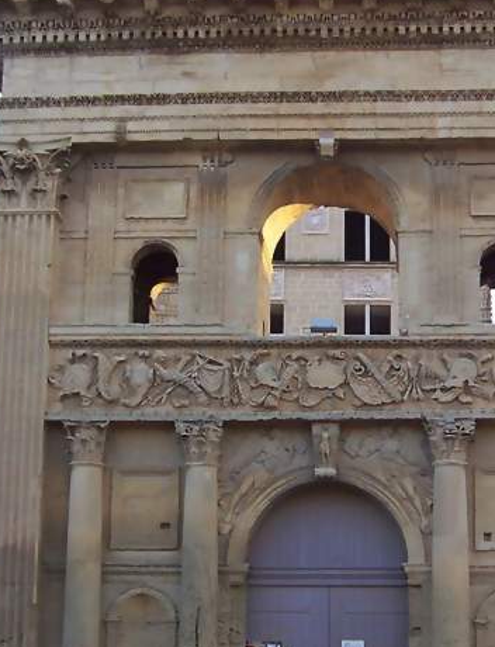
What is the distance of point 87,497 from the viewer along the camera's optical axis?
65.1 ft

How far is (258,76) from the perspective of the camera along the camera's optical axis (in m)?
20.9

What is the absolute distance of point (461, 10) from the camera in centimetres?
2049

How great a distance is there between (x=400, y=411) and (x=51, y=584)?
17.8 ft

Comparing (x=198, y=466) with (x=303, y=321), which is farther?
(x=303, y=321)

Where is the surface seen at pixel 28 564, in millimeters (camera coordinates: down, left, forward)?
(3301, 2989, 19587)

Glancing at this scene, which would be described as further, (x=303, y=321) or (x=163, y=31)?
(x=303, y=321)

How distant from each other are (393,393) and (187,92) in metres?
5.33

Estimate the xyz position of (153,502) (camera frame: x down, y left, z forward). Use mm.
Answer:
(2538, 1323, 20197)

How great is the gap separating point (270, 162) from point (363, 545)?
18.8 feet

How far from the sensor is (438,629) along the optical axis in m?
19.0

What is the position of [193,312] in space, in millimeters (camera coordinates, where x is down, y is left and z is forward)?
(-149, 771, 20452)

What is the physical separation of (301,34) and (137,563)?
26.1 feet

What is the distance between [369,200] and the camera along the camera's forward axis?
21889 mm

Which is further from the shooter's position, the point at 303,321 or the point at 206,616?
the point at 303,321

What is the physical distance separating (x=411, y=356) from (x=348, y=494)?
225cm

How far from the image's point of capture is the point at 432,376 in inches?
778

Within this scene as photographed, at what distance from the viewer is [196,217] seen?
20909 mm

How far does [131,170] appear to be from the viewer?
837 inches

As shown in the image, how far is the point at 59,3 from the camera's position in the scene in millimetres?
21037

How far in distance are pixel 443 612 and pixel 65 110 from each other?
9.02 metres
